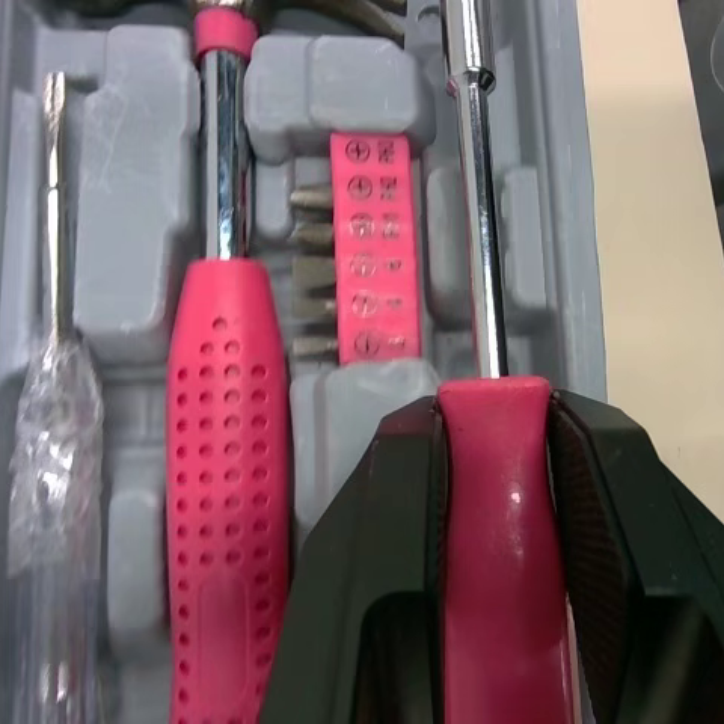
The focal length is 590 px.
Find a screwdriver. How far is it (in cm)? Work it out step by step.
Position in the image: (227, 362)
Edges: (169, 361), (284, 361)
Size in the image = 284 - 169 = 115 px
Physical size ≈ 2.1 cm
Distance = focal length * physical size / size in the image = 590 * 2.1 / 115 = 10.8 cm
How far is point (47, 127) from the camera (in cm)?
11.3
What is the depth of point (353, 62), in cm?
11.9
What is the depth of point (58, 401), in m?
0.108
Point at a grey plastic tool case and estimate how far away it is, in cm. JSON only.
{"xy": [320, 79], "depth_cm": 11.8}
